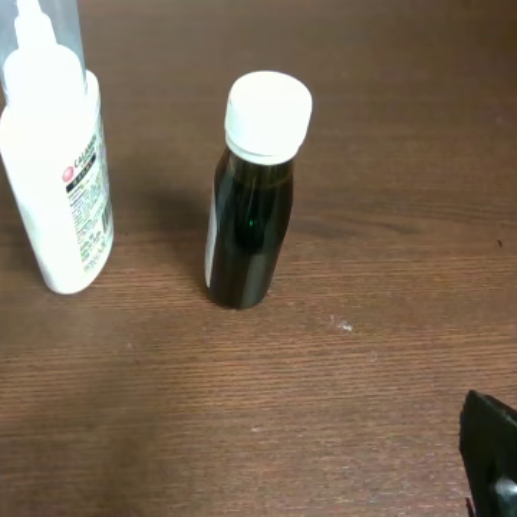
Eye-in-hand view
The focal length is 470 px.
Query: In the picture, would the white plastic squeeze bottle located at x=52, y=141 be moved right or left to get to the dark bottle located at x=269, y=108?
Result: Right
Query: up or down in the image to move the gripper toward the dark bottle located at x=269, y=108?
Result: Up
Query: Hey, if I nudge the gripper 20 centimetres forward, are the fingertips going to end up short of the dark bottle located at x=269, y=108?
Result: Nope
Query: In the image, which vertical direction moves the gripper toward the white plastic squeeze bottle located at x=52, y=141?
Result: Up
